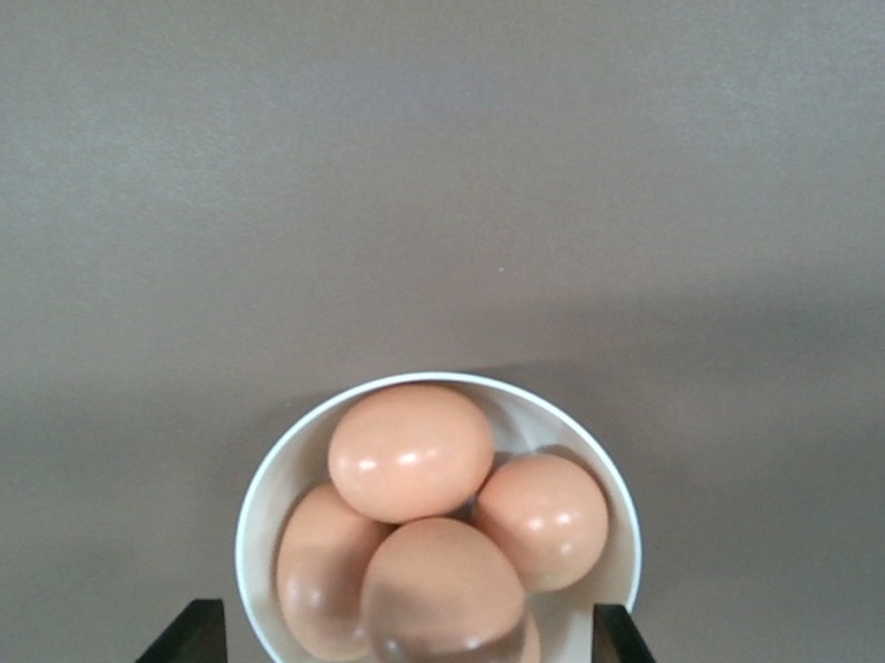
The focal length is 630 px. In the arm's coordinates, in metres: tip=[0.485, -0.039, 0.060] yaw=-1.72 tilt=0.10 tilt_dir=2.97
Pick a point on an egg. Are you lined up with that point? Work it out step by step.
Egg: at (440, 608)
Where the gripper would land: (414, 616)
Offset right in the image ~ 0.007 m
Offset up in the image ~ 0.006 m
Image right, in the arm's axes = (cos(yaw), sin(yaw)) = (cos(-1.72), sin(-1.72)) = (-0.149, -0.989)
Image up, in the arm's axes = (-sin(yaw), cos(yaw)) = (0.989, -0.149)
Move = offset right * image right + offset up * image up = 0.007 * (-0.149, -0.989) + 0.006 * (0.989, -0.149) = (0.005, -0.008) m
Goal = tip + move = (0.485, -0.039) + (0.005, -0.008) = (0.490, -0.047) m
Length of the move = sqrt(0.005**2 + (-0.008)**2) = 0.009 m
Lined up (within 0.02 m)? 0.009 < 0.02, so yes
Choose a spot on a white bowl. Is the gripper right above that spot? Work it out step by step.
White bowl: at (268, 531)
Where the gripper would land: (414, 616)
Offset right in the image ~ -0.047 m
Offset up in the image ~ 0.009 m
Image right, in the arm's axes = (cos(yaw), sin(yaw)) = (cos(-1.72), sin(-1.72)) = (-0.149, -0.989)
Image up, in the arm's axes = (-sin(yaw), cos(yaw)) = (0.989, -0.149)
Move = offset right * image right + offset up * image up = -0.047 * (-0.149, -0.989) + 0.009 * (0.989, -0.149) = (0.016, 0.045) m
Goal = tip + move = (0.485, -0.039) + (0.016, 0.045) = (0.501, 0.006) m
Length of the move = sqrt(0.016**2 + 0.045**2) = 0.048 m
Lined up (within 0.02 m)? 0.048 >= 0.02, so no
